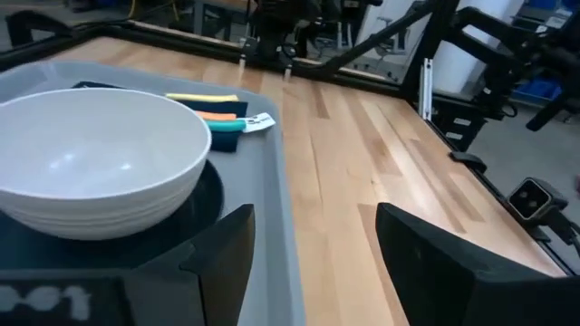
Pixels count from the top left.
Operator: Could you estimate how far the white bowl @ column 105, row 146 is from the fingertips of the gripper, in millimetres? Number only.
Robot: 238
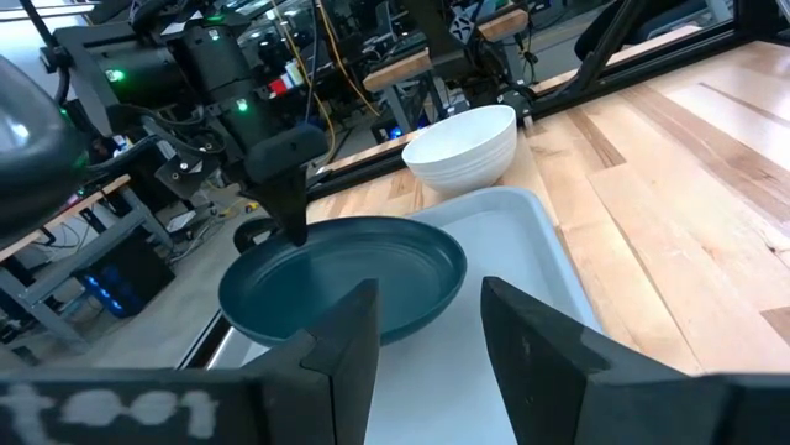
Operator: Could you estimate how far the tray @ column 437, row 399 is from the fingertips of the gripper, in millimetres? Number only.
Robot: 205
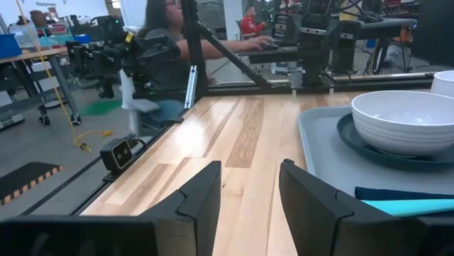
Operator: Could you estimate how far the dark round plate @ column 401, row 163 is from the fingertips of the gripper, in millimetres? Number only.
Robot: 320
